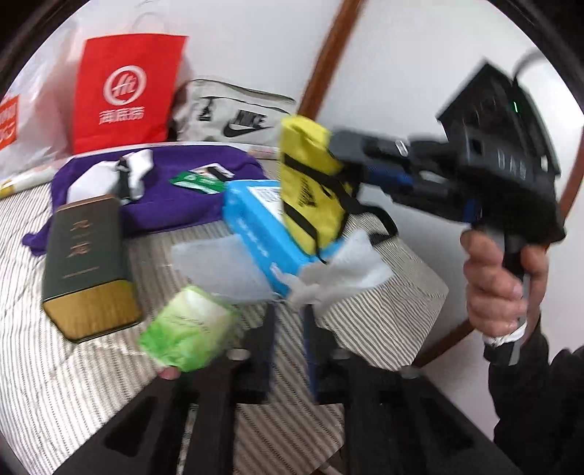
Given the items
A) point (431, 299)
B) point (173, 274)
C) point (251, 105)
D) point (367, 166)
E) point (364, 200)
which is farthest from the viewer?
point (364, 200)

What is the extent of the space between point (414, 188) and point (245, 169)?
327 millimetres

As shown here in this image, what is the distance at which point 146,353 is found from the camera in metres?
0.143

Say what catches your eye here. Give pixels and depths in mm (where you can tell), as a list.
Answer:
- bed (66,395)
- blue tissue pack (256,223): 243 mm
- red paper bag (124,91)
- crumpled white tissue (347,267)
- yellow pouch (310,186): 154 mm
- green wipes pack (186,329): 150 mm

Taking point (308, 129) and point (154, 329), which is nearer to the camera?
point (308, 129)

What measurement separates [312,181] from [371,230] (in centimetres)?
35.0

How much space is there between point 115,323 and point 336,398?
174 millimetres

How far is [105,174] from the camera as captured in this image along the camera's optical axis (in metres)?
0.213

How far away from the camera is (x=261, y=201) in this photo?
0.255m

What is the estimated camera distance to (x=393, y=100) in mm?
498

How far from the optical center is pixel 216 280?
0.742 feet

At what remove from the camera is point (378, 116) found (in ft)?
1.812

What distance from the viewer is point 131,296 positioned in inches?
5.27

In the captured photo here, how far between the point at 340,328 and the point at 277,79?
29.37 inches

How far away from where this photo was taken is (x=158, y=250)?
22.6 centimetres

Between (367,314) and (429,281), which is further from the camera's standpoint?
(429,281)

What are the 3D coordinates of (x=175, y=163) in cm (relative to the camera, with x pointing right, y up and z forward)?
(-21.8, 17.4, 36.8)

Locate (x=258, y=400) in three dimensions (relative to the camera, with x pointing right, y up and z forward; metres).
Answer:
(-0.011, -0.053, 0.069)
